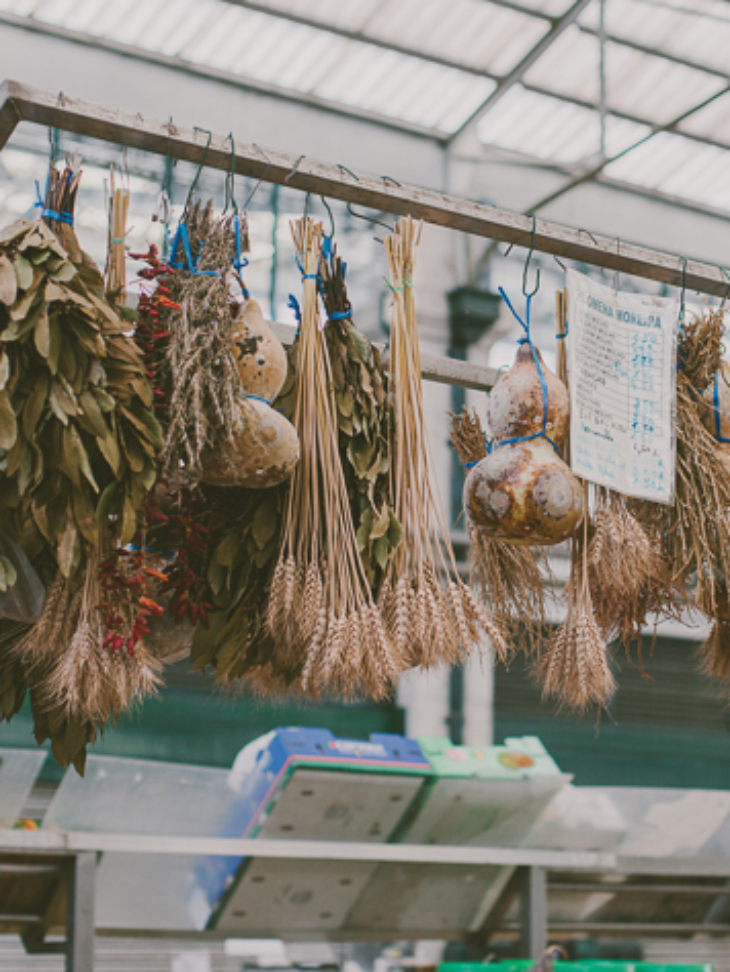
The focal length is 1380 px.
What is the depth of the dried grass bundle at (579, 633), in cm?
257.8
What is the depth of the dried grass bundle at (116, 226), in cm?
232.6
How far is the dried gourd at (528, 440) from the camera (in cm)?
254.7
